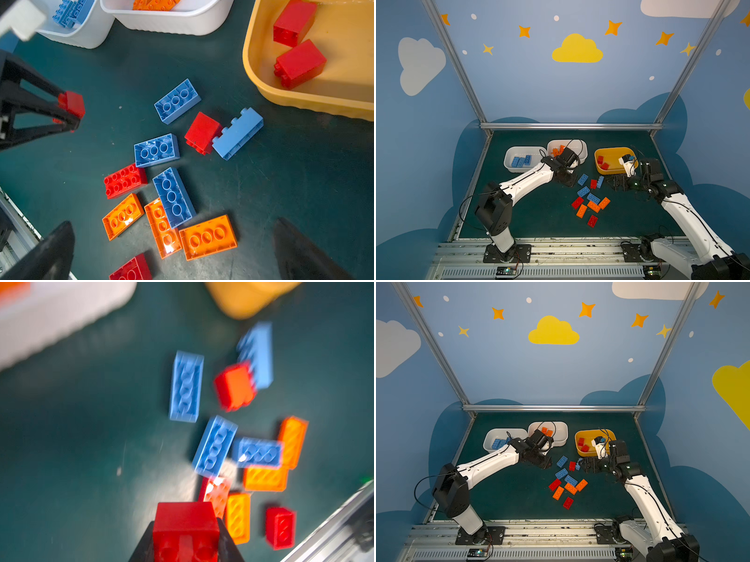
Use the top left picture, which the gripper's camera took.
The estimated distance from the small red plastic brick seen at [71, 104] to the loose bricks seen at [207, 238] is 21.8 centimetres.
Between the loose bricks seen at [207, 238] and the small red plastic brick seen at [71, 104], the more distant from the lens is the loose bricks.
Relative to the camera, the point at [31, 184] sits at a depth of 39.4 centimetres.
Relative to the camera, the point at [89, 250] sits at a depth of 31.8 centimetres.
